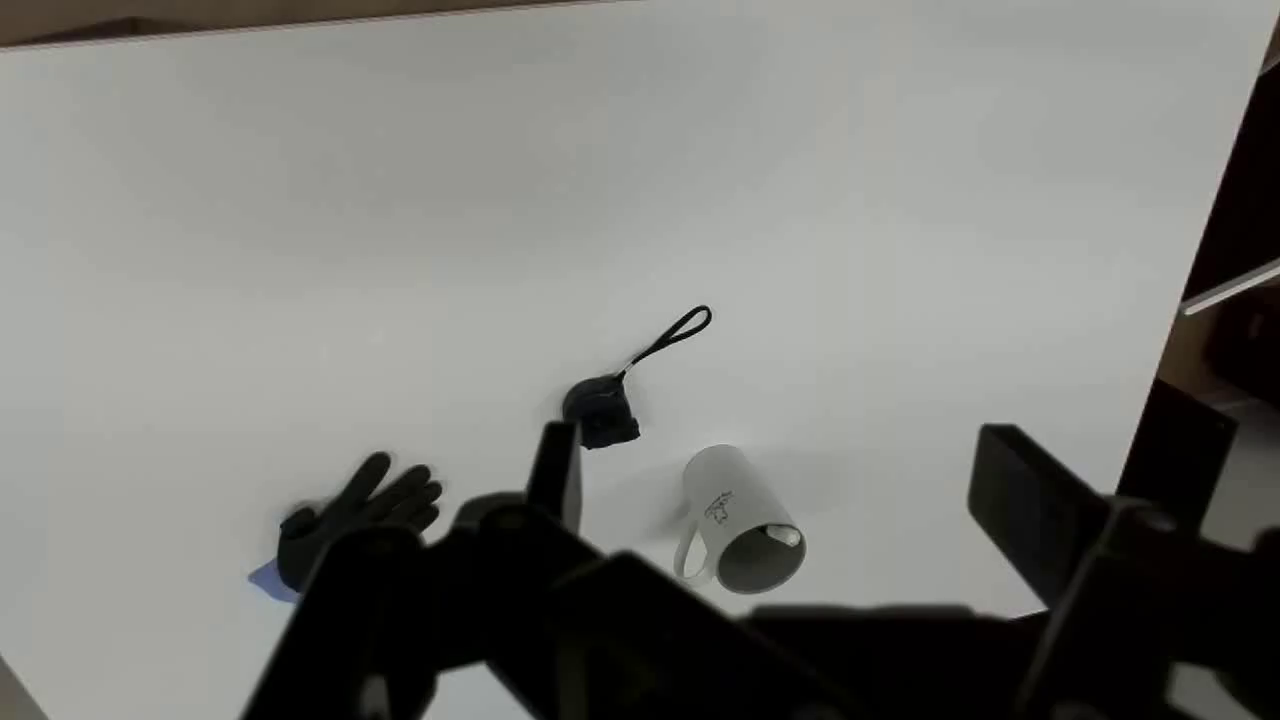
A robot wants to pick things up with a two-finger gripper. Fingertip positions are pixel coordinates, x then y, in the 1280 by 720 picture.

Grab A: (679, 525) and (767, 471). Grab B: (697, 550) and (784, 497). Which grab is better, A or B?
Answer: B

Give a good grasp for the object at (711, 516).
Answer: [[700, 554], [791, 509]]

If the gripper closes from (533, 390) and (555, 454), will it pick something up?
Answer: No

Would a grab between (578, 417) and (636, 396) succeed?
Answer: Yes

